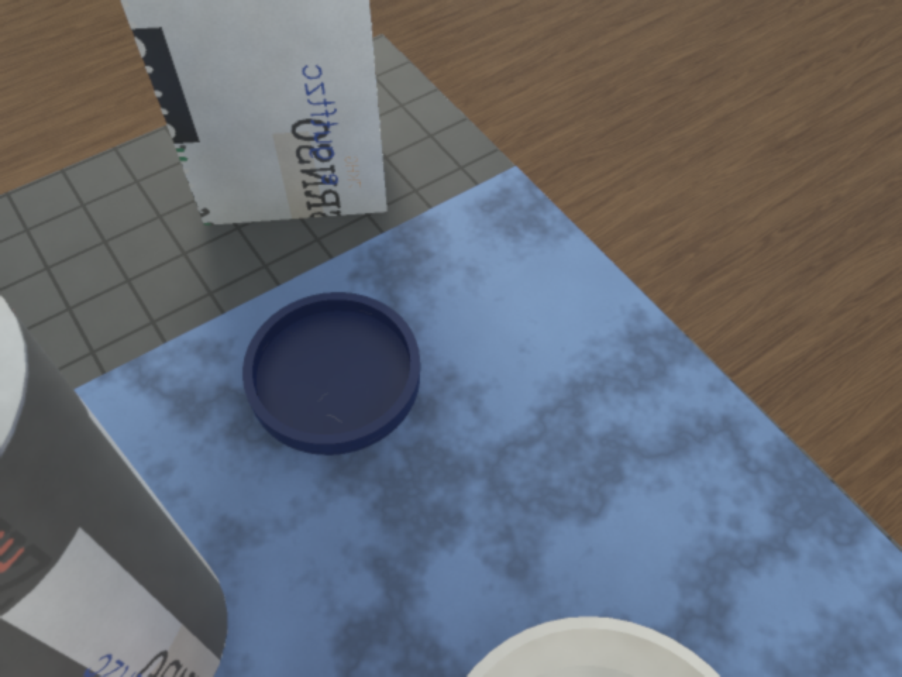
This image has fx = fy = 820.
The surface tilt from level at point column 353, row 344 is 0 degrees.
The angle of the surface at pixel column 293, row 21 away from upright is 0 degrees.
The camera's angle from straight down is 33 degrees.
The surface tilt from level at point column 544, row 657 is 49 degrees.
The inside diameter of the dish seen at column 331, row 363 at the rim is 1.9 in.
